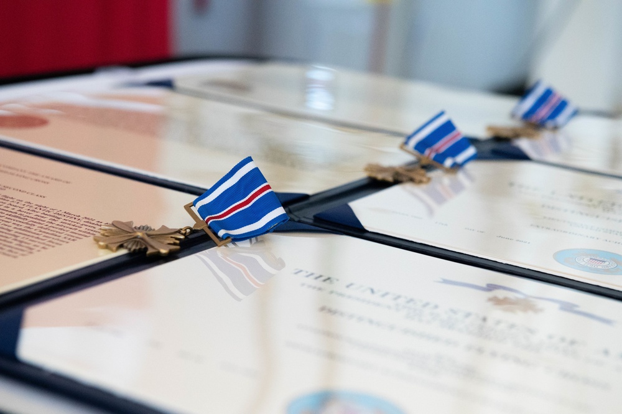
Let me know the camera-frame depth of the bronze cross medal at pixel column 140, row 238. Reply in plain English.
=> Somewhere near 447 mm.
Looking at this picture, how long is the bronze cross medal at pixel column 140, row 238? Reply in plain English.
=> I'd put the bronze cross medal at pixel column 140, row 238 at 36 mm.
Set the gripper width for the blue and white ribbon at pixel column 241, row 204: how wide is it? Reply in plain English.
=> Probably around 35 mm.
